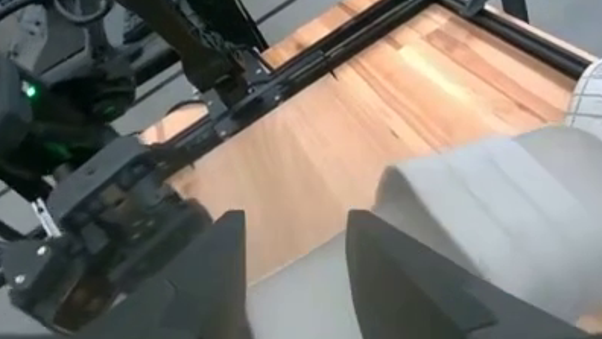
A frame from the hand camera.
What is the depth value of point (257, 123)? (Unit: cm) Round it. Depth: 58 cm.
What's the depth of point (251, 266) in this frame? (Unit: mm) The depth is 449 mm.
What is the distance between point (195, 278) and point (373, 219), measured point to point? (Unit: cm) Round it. It comes to 4 cm.
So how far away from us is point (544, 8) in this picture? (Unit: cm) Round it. About 200 cm.
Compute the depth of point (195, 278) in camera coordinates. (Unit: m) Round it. The camera is 0.07 m from point (195, 278).
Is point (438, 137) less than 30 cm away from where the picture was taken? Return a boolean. false
